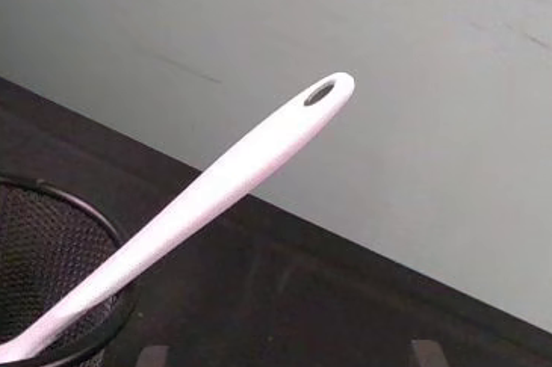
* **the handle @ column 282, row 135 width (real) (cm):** 1.1
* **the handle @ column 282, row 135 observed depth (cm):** 17.2
